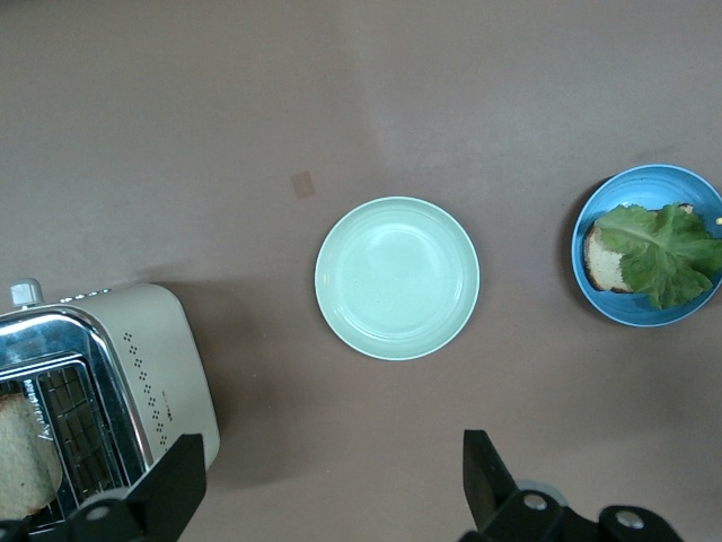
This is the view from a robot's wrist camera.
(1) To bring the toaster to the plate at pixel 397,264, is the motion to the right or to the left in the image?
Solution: right
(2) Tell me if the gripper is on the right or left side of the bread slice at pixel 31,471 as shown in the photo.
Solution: right
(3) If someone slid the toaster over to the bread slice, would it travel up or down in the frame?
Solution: down
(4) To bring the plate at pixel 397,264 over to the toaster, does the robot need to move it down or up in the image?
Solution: down
